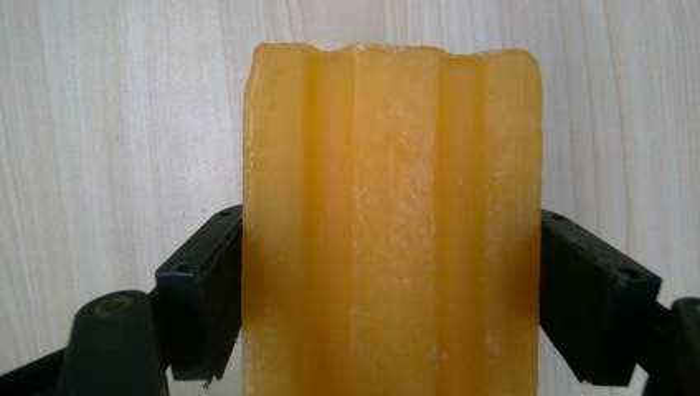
<question>I need to know which is nearer the camera, the spot at pixel (x=433, y=89) or the spot at pixel (x=581, y=141).</question>
<answer>the spot at pixel (x=433, y=89)</answer>
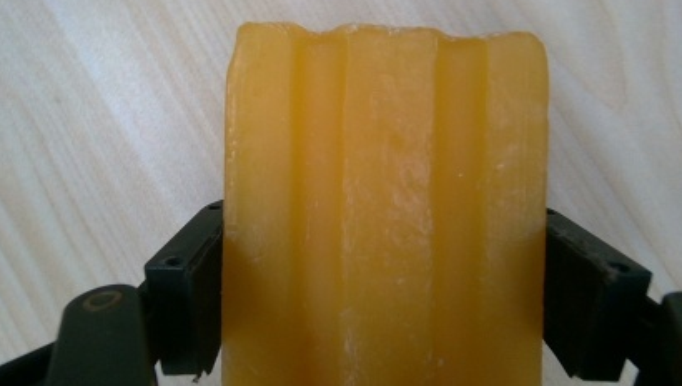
<question>I need to know which is nearer the camera, the spot at pixel (x=481, y=123) or the spot at pixel (x=183, y=105).</question>
<answer>the spot at pixel (x=481, y=123)</answer>
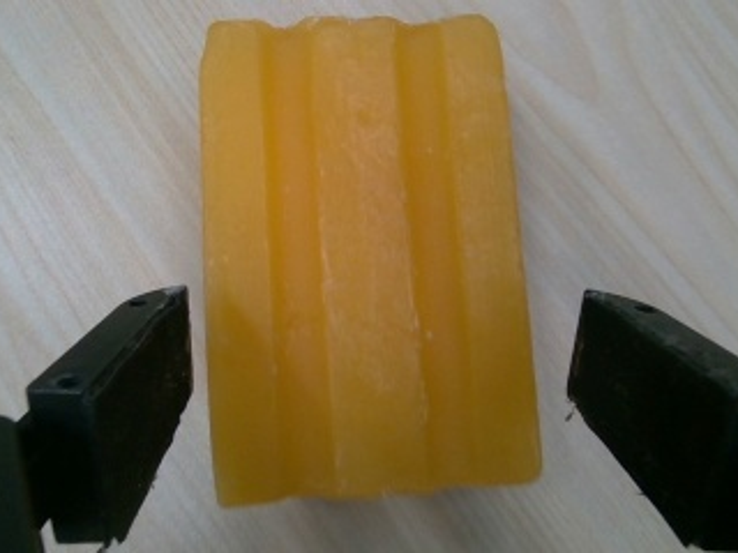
<question>I need to know which is nearer the camera, the spot at pixel (x=54, y=349) or the spot at pixel (x=663, y=38).</question>
<answer>the spot at pixel (x=54, y=349)</answer>
